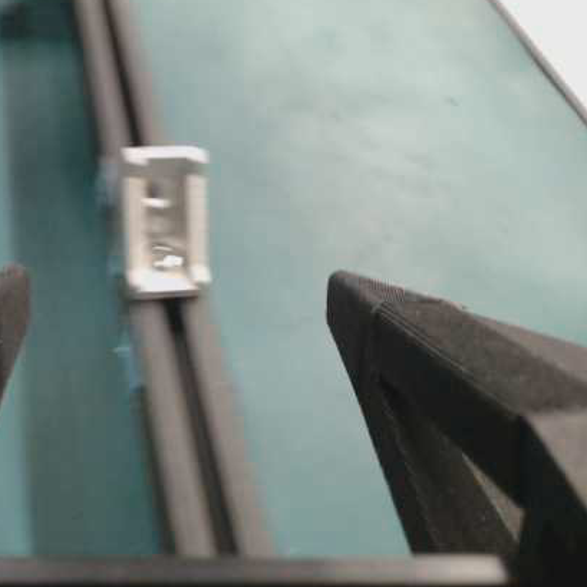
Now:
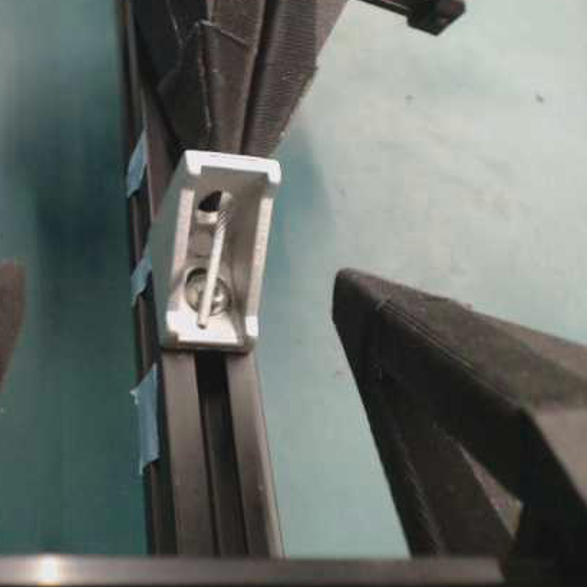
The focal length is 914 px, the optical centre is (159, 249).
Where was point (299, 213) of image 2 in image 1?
[251, 216]
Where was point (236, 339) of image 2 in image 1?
[189, 285]
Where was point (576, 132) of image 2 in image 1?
[486, 124]
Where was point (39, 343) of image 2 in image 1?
[49, 334]
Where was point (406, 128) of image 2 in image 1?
[336, 141]
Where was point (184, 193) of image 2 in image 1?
[128, 180]
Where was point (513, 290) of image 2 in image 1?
[440, 249]
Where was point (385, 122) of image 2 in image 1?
[317, 140]
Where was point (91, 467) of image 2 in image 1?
[99, 416]
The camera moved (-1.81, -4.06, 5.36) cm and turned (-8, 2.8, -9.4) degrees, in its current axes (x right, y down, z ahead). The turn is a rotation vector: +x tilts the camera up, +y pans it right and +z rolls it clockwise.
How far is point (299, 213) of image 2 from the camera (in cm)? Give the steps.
Same point in image 1: (251, 216)
Lens distortion: small
Without the rotation = (251, 216) rotated by (8, -2.8, 9.4) degrees = (222, 100)
Parallax in y = 100 - 213 = -113 px
Pixels from centre = 100 - 249 = -149 px
Depth = (focal length * move down - pixels from centre * move ahead) / parallax = (914 * (-4.06) - (-149) * 5.36) / (-113) = (-3710.84 - (-798.64)) / (-113) = -2912.2 / (-113) = 25.8 cm
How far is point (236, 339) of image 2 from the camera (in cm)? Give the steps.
Same point in image 1: (189, 285)
Lens distortion: small
Without the rotation = (189, 285) rotated by (8, -2.8, 9.4) degrees = (149, 158)
Parallax in y = 158 - 339 = -181 px
Pixels from centre = 158 - 249 = -91 px
Depth = (focal length * move down - pixels from centre * move ahead) / parallax = (914 * (-4.06) - (-91) * 5.36) / (-181) = (-3710.84 - (-487.76)) / (-181) = -3223.08 / (-181) = 17.8 cm
